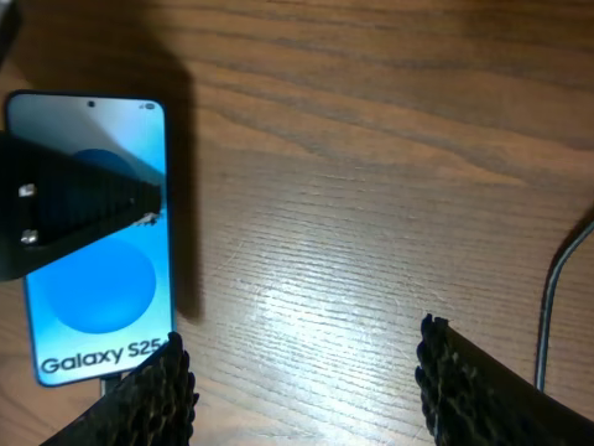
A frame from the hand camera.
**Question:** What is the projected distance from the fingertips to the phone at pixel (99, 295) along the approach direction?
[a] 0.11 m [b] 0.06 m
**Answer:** a

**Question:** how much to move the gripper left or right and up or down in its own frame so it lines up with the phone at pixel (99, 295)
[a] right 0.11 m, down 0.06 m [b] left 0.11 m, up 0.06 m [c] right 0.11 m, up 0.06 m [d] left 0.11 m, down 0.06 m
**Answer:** d

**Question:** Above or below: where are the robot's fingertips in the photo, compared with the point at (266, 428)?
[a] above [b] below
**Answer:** a

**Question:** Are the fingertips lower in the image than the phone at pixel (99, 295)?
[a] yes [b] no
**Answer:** a

